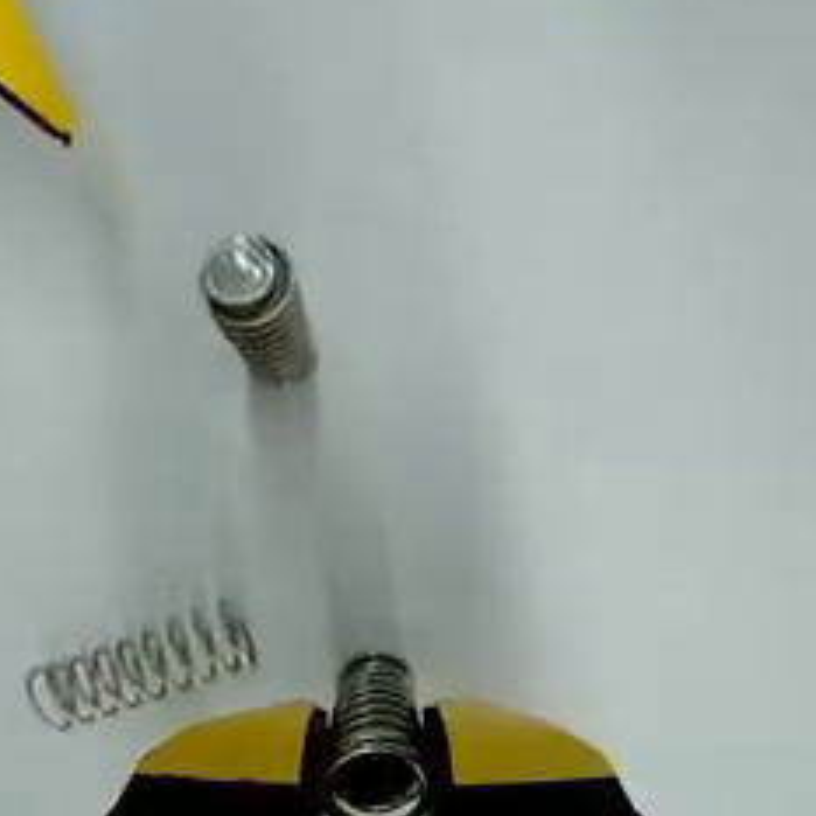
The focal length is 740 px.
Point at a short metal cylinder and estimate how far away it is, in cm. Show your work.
Location: (246, 278)
Edge pixels: (217, 325), (300, 297)
Apparent size = √((300 − 217)² + (325 − 297)²) = 88 px
True size ≈ 1.4 cm
Distance from the camera = focal length × true size ÷ apparent size = 740 × 1.4 ÷ 88 = 11.8 cm
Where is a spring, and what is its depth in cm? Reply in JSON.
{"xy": [194, 646], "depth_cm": 15.3}
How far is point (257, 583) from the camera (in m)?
0.155
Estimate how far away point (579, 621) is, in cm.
15.3
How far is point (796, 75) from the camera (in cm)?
18.0
